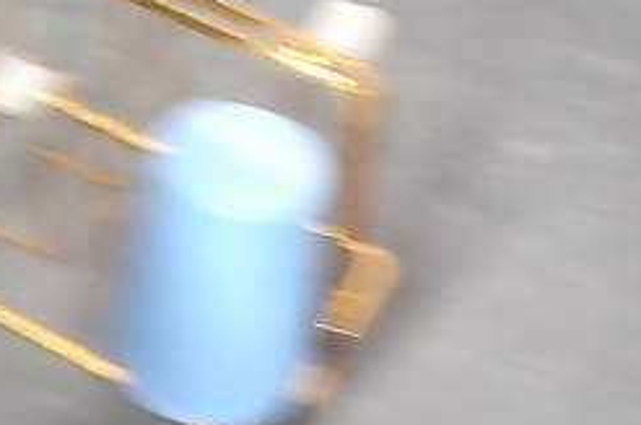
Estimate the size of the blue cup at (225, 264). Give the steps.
Real size ≈ 12.3 cm
Edge pixels: (202, 423), (249, 108)
Size in the image = √((249 − 202)² + (423 − 108)²) = 318 px
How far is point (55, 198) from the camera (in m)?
0.563
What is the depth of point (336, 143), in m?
0.593
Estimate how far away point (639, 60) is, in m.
0.641
